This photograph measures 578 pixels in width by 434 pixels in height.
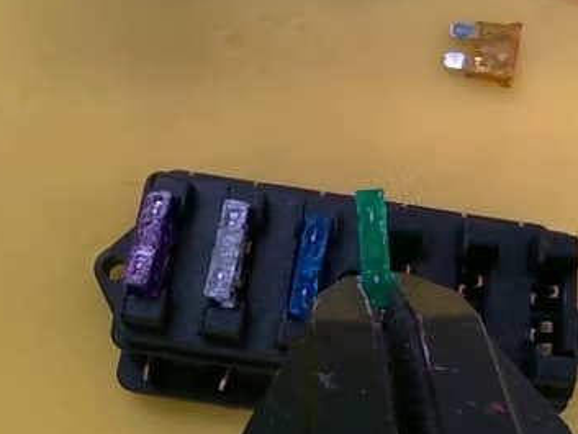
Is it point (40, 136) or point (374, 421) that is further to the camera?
point (40, 136)

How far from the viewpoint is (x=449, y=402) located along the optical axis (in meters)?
0.065

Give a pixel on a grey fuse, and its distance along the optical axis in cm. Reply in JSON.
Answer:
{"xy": [228, 253], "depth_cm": 12.0}

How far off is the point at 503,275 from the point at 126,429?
3.46 inches

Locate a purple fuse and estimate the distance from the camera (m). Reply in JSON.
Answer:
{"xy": [151, 246], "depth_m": 0.120}

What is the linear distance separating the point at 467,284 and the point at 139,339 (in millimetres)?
65

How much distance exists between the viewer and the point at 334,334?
76 mm

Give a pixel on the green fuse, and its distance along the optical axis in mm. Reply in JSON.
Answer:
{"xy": [370, 246], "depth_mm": 100}

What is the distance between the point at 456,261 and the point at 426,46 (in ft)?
0.246

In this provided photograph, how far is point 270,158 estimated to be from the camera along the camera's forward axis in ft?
0.543

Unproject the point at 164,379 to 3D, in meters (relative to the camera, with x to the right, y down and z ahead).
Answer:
(-0.026, 0.034, 0.135)

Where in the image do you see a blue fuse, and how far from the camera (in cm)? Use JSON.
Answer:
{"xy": [313, 262], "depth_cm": 12.0}

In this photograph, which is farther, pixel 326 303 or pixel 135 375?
pixel 135 375

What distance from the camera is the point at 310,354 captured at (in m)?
0.073

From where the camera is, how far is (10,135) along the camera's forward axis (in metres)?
0.167

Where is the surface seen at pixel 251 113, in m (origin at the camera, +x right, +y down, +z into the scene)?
(-0.009, -0.027, 0.170)

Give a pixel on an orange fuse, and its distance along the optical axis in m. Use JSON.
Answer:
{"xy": [490, 51], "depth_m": 0.171}

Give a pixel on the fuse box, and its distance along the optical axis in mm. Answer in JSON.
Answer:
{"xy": [266, 280], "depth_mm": 124}

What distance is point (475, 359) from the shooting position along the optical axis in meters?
0.071

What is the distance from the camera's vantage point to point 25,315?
151mm

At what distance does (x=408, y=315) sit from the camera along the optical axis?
0.265ft

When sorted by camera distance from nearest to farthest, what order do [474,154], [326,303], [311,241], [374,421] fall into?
[374,421] < [326,303] < [311,241] < [474,154]
